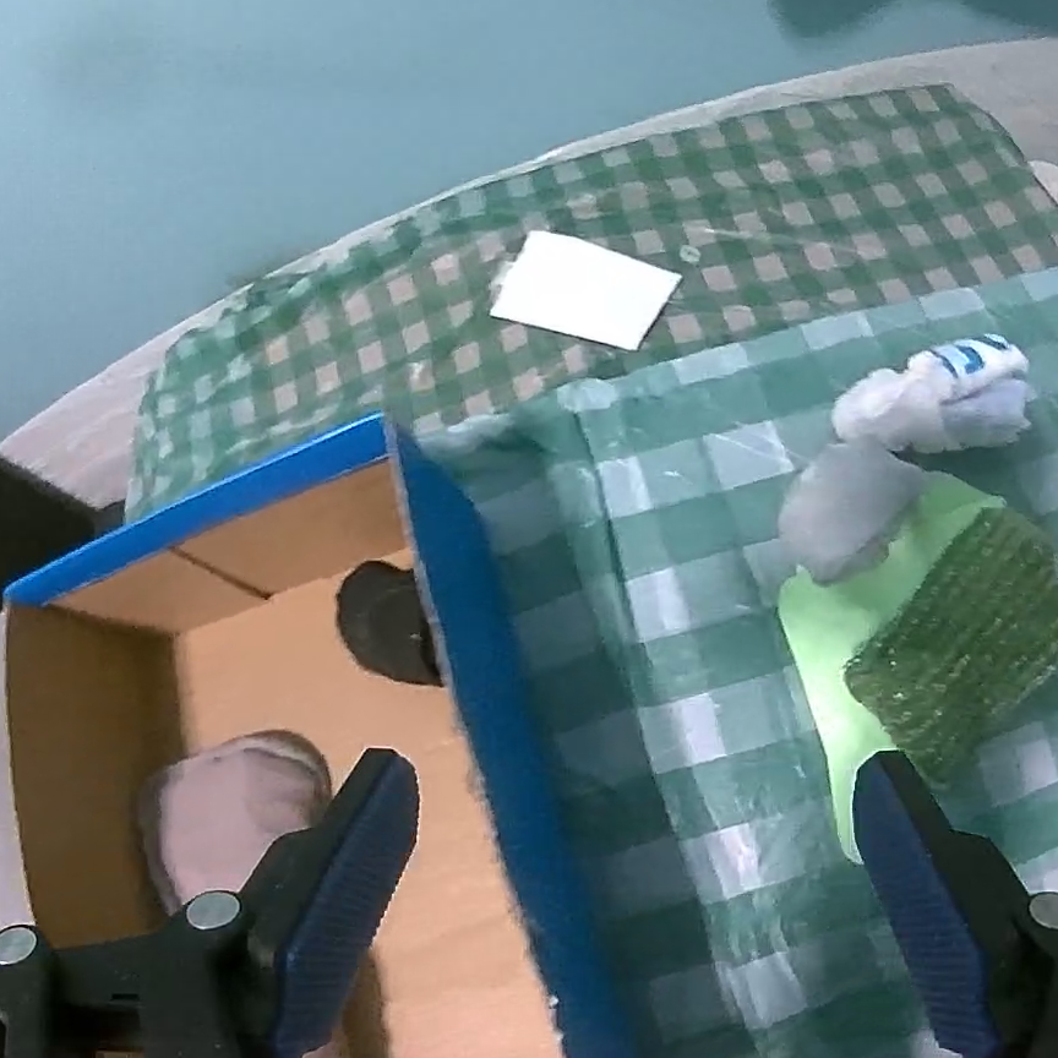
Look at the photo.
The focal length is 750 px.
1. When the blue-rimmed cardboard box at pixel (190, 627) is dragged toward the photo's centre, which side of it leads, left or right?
Right.
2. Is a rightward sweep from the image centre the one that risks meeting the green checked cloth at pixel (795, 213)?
Yes.
